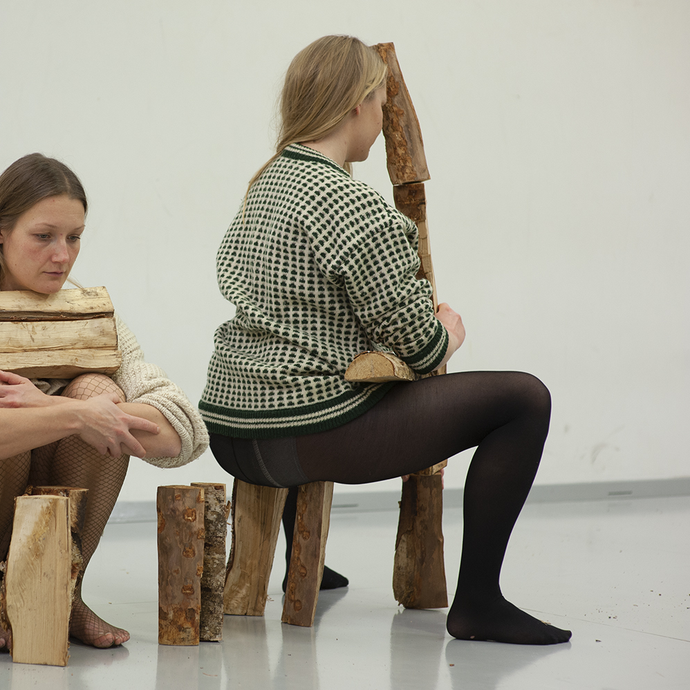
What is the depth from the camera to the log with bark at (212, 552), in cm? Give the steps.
Edges: (209, 482), (219, 641)
Actual size parallel to the image plane ≈ 31.0 cm
Size in the image = √((219 - 209)² + (641 - 482)²) = 159 px
Focal length ≈ 2430 px
Depth = focal length × actual size / size in the image = 2430 × 31.0 / 159 = 473.8 cm
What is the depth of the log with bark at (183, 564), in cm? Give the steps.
Edges: (180, 485), (180, 645)
Actual size parallel to the image plane ≈ 30.9 cm
Size in the image = 645 - 485 = 160 px
Depth = focal length × actual size / size in the image = 2430 × 30.9 / 160 = 469.3 cm
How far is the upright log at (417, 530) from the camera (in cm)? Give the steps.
Edges: (415, 472), (421, 609)
Actual size parallel to the image plane ≈ 29.0 cm
Size in the image = √((421 - 415)² + (609 - 472)²) = 137 px
Depth = focal length × actual size / size in the image = 2430 × 29.0 / 137 = 514.4 cm
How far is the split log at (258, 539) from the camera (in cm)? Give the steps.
Edges: (260, 485), (248, 615)
Actual size parallel to the image plane ≈ 27.0 cm
Size in the image = √((260 - 248)² + (615 - 485)²) = 131 px
Depth = focal length × actual size / size in the image = 2430 × 27.0 / 131 = 500.8 cm
